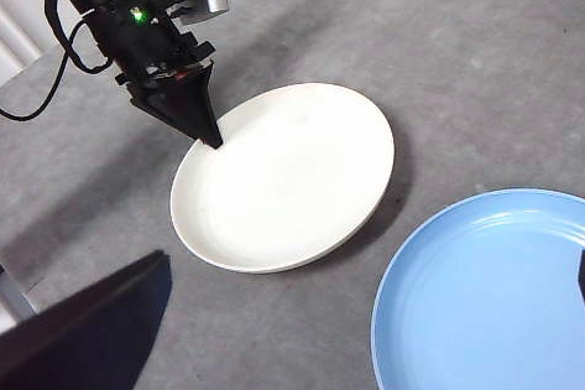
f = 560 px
Q: Test: the white plate @ (297, 177) width greater than 9 cm? (Y/N)
A: Y.
Q: Say which is nearer to the lens: the blue plate @ (484, 342) or the white plate @ (297, 177).
A: The blue plate.
